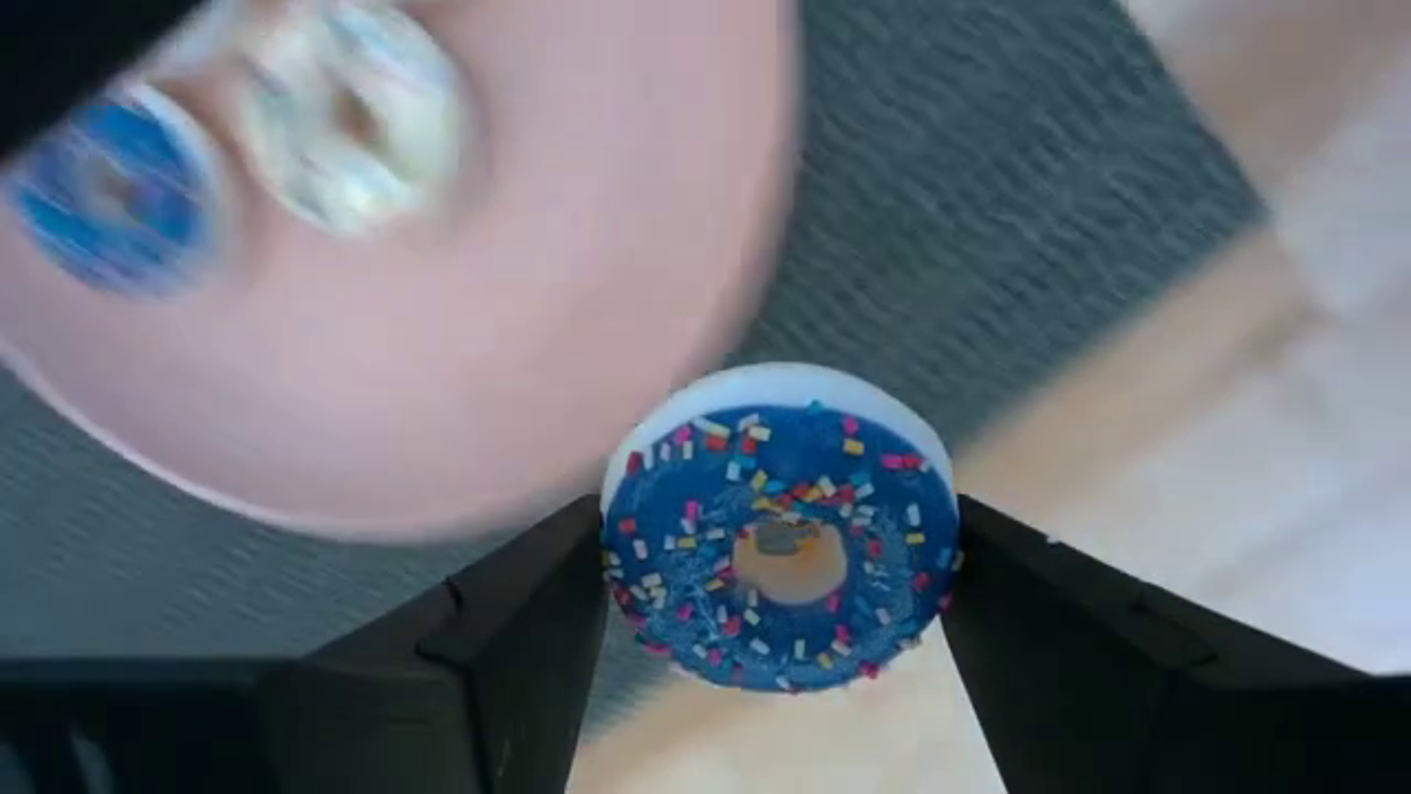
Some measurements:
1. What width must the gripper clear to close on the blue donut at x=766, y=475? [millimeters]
45
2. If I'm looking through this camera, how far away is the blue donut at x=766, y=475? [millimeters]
88
